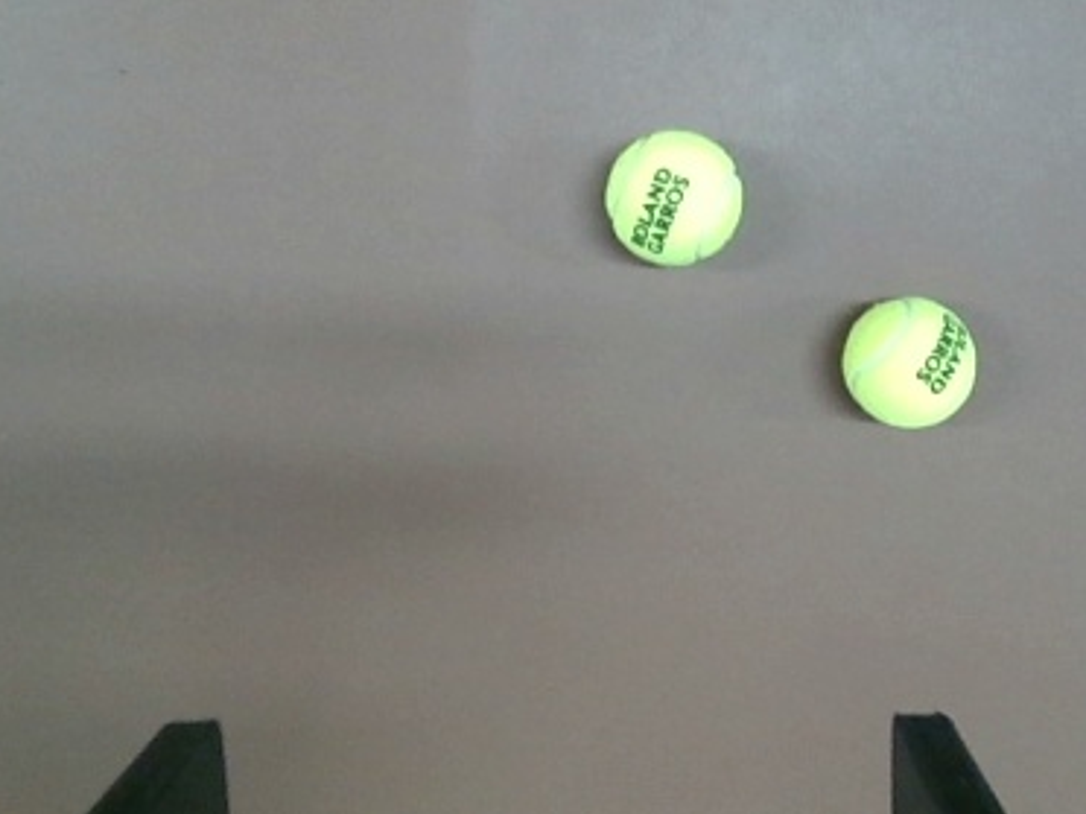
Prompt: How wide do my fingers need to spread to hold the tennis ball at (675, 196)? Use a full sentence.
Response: The tennis ball at (675, 196) is roughly 66 millimetres across.

